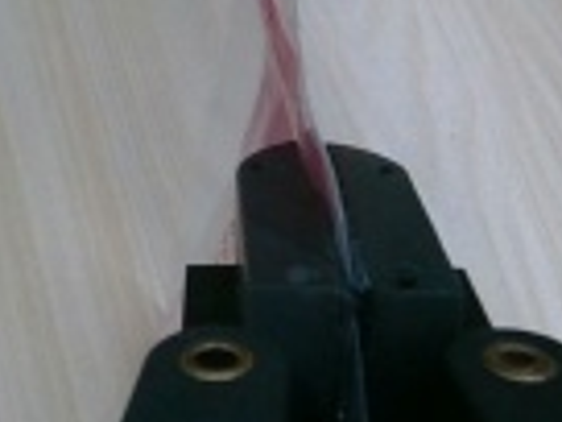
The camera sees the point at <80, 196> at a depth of 28.6 centimeters.
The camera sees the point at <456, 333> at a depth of 7.9 centimeters.
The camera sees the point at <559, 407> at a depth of 6.8 centimeters.
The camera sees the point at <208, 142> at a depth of 29.9 centimeters.
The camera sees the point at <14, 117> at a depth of 29.0 centimeters.
